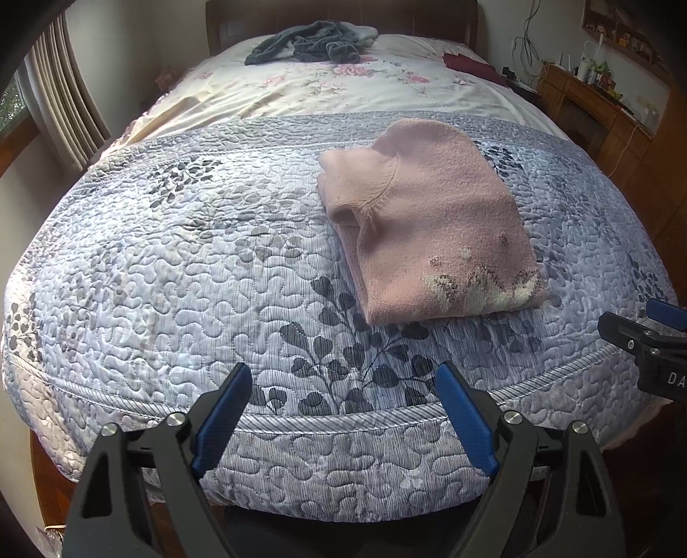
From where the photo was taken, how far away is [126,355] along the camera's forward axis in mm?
219

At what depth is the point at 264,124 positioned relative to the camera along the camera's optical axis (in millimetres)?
518

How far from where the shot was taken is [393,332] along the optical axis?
10.11 inches

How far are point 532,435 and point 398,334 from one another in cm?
19.6

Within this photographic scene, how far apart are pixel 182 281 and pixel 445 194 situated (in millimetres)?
326

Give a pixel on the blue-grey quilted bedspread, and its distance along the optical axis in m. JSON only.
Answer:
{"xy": [193, 279], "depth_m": 0.282}

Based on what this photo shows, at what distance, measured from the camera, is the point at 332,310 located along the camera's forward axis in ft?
0.880

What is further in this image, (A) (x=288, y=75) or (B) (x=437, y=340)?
(A) (x=288, y=75)

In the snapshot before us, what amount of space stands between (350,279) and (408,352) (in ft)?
0.331

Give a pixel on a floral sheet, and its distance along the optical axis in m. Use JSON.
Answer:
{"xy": [344, 86], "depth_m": 0.655}

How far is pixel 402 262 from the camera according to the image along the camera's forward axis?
256mm

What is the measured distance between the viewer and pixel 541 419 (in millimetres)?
203

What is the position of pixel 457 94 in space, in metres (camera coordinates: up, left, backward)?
(0.653, -0.377, -0.629)

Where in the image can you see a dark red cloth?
(472, 65)

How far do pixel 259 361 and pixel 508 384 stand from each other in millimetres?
259

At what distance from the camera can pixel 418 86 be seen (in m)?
0.663

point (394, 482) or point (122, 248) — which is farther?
point (122, 248)

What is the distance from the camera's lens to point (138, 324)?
239 millimetres

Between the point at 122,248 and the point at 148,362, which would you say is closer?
the point at 148,362

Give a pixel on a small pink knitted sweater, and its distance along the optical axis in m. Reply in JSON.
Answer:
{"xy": [425, 215], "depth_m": 0.268}

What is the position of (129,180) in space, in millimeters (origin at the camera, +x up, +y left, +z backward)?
(256, 490, -414)
